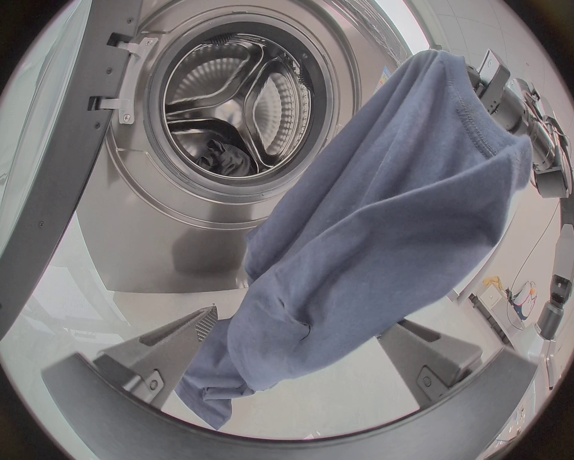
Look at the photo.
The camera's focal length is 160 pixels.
closest to lens, the spot at (164, 322) or the spot at (212, 101): The spot at (164, 322).
the spot at (156, 288) depth (from camera): 304 millimetres.
the spot at (227, 304) distance from the spot at (156, 288): 197 millimetres.
more distant of the spot at (241, 153) / the spot at (144, 261): The spot at (241, 153).
the spot at (204, 178) depth from viewpoint: 266 millimetres.
